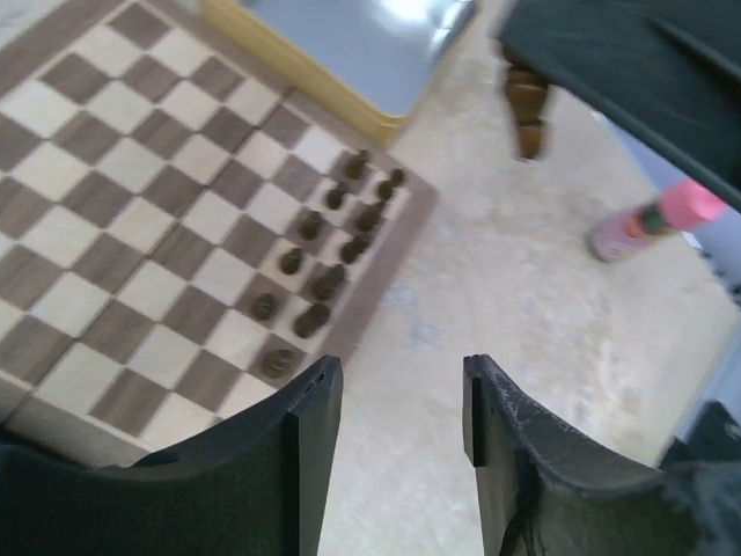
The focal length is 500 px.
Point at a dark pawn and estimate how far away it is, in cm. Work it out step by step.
Pixel: (313, 319)
Edges: (295, 334), (326, 306)
Size in pixels = √((326 − 295)² + (334 − 306)²) = 42 px
Actual size ≈ 2.8 cm
Depth = focal length × actual size / size in pixels = 500 × 2.8 / 42 = 33.3 cm
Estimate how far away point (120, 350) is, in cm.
29.1
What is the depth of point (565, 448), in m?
0.079
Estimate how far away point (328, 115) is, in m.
0.393
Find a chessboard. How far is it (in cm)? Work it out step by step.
Pixel: (180, 226)
Edges: (6, 420), (256, 67)
Size in pixels = √((256 − 6)² + (420 − 67)²) = 433 px
Actual size ≈ 27.8 cm
Depth = focal length × actual size / size in pixels = 500 × 27.8 / 433 = 32.1 cm
